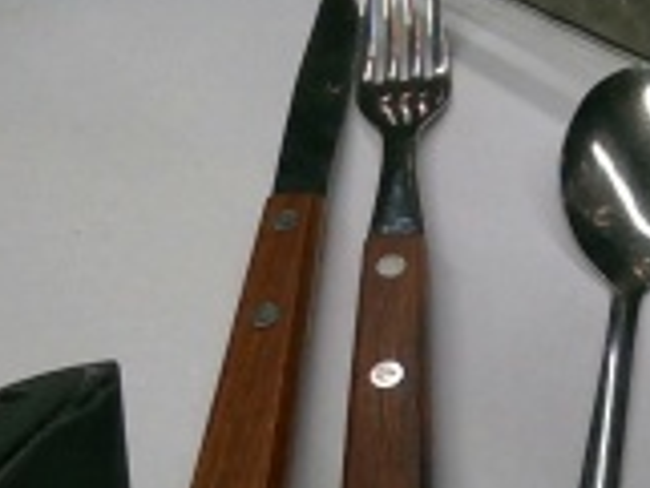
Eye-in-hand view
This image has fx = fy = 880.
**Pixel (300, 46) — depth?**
253mm

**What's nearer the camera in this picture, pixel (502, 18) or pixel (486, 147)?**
pixel (486, 147)

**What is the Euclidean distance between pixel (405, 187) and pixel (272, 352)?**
54mm

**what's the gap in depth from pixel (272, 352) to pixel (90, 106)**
89mm

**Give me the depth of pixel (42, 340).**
189mm

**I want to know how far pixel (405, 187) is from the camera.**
194mm

